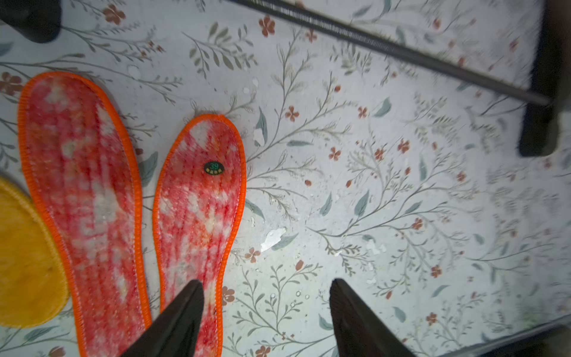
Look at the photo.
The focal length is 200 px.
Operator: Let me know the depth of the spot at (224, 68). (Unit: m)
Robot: About 0.180 m from the camera.
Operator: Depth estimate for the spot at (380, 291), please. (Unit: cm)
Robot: The depth is 23.6 cm.
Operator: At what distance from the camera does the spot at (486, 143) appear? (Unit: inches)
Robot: That's 10.0 in.
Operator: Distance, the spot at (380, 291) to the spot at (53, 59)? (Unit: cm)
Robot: Close to 37.5 cm.
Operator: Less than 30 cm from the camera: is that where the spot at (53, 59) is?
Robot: Yes.
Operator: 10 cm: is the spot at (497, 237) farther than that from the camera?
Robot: Yes.
